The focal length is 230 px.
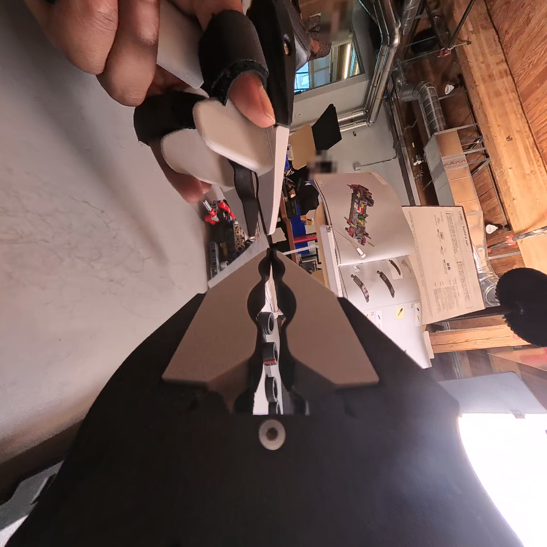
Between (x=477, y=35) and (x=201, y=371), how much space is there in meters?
4.777

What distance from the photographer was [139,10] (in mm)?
100

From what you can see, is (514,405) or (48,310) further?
(514,405)

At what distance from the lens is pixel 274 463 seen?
0.045 metres

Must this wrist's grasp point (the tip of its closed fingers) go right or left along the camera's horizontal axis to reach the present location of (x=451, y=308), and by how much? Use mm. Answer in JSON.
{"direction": "right", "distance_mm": 439}

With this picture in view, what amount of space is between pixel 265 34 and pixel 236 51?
2.9 cm

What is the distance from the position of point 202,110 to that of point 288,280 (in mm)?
91

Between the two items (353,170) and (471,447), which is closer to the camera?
(471,447)

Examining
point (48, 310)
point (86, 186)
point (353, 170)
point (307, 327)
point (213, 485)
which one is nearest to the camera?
point (213, 485)

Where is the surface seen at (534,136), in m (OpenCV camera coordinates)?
(2.912, -1.523, 2.559)

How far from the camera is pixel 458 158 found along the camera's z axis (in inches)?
113.22

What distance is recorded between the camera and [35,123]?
0.370 feet

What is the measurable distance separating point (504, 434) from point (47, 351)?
642 millimetres

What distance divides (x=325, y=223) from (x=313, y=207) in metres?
2.122

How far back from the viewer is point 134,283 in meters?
0.157

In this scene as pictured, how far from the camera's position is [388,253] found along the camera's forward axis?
0.499 meters

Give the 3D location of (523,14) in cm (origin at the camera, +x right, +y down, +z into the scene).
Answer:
(268.2, -278.7, 246.5)

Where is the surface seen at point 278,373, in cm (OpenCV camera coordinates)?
(1.3, 23.8, 54.6)

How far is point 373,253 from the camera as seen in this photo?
490 millimetres

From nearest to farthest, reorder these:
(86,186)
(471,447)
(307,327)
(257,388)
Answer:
(307,327) < (86,186) < (257,388) < (471,447)

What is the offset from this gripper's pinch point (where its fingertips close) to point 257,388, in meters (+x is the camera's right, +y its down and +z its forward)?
(-0.025, 0.202, 0.224)

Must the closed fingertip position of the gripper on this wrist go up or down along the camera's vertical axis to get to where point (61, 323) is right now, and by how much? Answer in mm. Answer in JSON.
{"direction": "down", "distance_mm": 38}

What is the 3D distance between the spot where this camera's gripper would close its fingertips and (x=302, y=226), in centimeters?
188.4

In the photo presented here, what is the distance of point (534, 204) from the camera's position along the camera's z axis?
2.454 m

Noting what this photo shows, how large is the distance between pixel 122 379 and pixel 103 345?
0.275 ft

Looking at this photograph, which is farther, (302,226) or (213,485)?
(302,226)

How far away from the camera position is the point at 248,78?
4.47 inches
